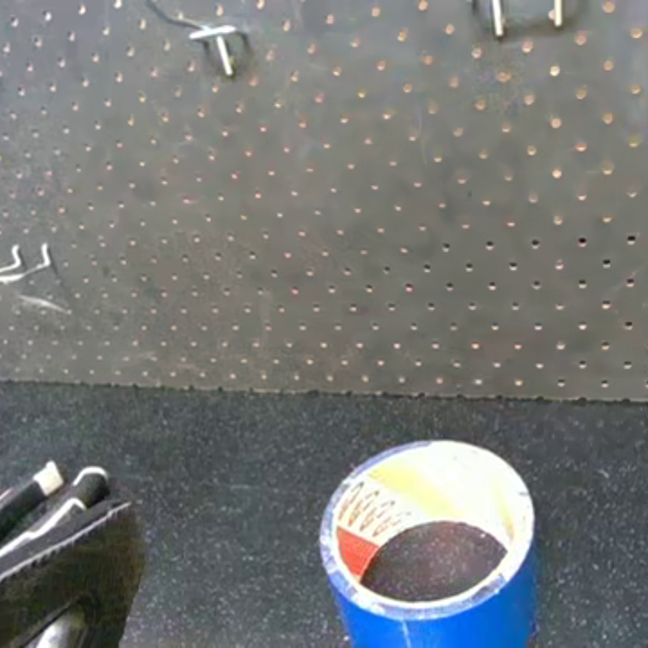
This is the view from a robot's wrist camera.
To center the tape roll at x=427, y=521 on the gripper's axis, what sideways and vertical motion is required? Shift 0.2 in to the right and 5.9 in down.
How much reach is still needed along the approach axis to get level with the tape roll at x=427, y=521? I'd say 5.5 in.
